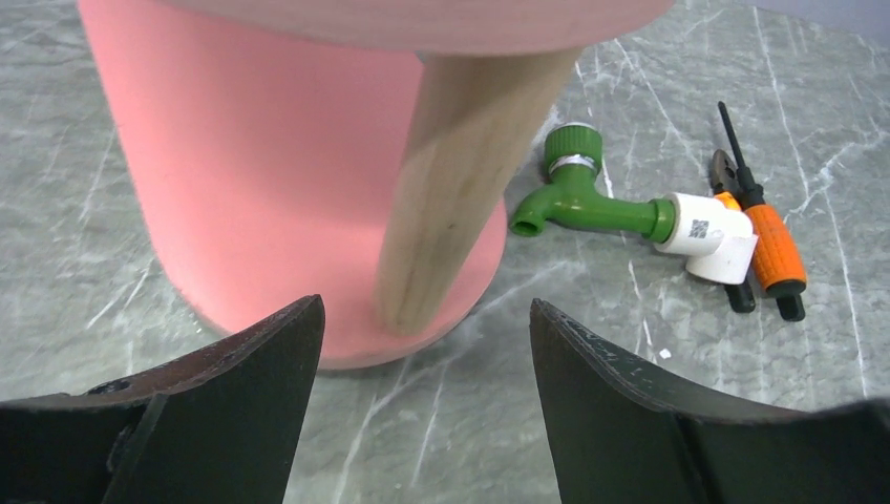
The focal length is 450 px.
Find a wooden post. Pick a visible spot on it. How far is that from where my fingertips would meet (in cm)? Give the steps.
Where the fingertips would meet: pixel (425, 308), depth ≈ 14.9 cm
Wooden post: pixel (486, 97), depth ≈ 9.0 cm
Ahead = object depth − fingertip depth = 9.0 − 14.9 = -5.9 cm
Right of the fingertips ≈ 1.5 cm
Down from the fingertips ≈ -4.9 cm
Total distance = √(ahead² + right² + down²) = √((-5.9)² + 1.5² + (-4.9)²) = 7.8 cm
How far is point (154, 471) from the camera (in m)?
0.064
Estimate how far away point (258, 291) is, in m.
0.198
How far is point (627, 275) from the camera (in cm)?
29.0
